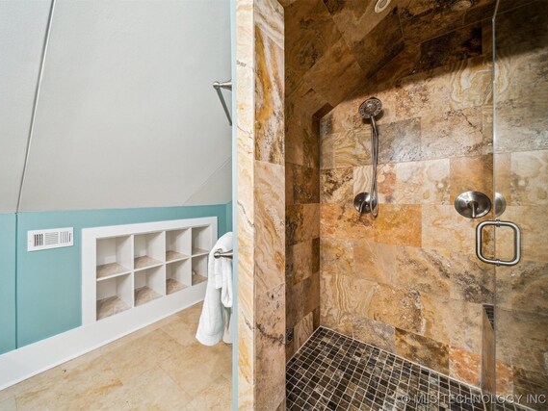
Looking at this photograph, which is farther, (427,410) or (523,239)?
(427,410)

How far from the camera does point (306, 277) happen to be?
130cm

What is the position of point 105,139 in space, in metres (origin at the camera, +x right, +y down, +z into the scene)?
(-0.96, -0.38, 1.14)

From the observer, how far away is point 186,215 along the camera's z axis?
2.04m

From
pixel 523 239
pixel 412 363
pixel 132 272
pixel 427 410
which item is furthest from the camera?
pixel 132 272

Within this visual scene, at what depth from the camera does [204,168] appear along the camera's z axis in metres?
1.79

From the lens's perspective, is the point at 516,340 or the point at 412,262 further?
the point at 412,262

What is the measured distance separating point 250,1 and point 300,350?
1.65 m

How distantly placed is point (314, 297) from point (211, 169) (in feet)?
4.47

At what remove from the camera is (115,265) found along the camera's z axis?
1.72 metres

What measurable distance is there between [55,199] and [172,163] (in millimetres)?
721

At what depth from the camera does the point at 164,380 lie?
1.12 meters

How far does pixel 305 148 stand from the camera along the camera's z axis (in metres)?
1.28

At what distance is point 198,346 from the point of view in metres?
1.39

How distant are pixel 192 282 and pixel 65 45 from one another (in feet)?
6.23

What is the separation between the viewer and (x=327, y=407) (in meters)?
0.92

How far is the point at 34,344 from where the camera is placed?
1.19 m

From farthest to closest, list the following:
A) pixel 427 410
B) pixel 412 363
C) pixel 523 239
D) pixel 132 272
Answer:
1. pixel 132 272
2. pixel 412 363
3. pixel 427 410
4. pixel 523 239

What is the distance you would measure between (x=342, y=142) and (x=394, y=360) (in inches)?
51.8

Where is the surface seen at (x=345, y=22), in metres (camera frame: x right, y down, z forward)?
(0.30, -0.78, 0.87)

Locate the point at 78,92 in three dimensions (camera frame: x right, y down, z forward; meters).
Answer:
(-0.91, -0.52, 0.92)

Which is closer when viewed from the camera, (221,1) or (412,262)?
(221,1)

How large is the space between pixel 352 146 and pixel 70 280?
207 centimetres
